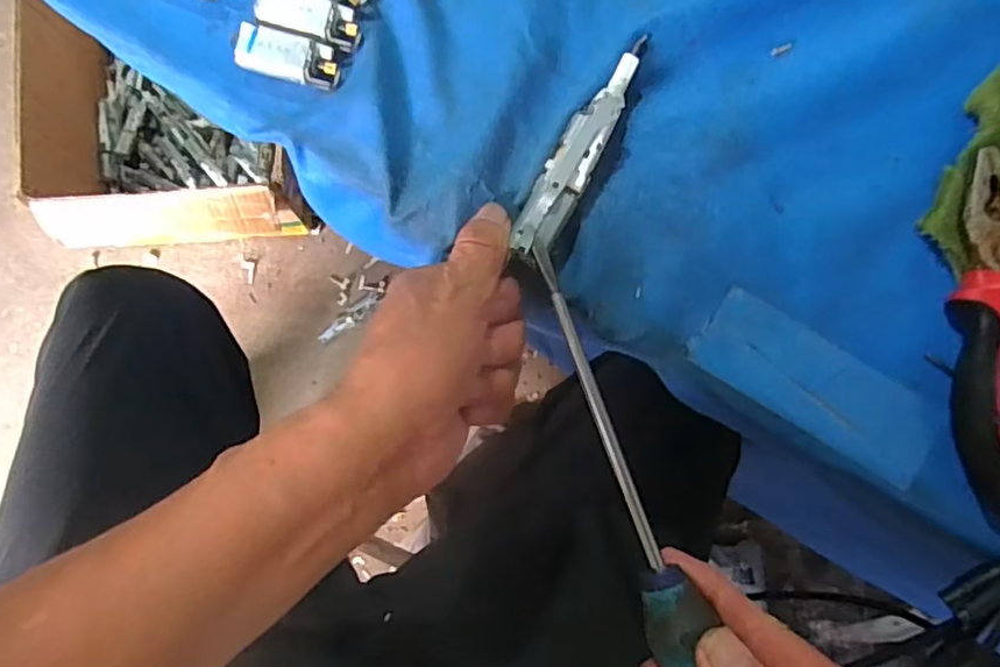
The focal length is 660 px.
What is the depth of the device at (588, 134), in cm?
29.3
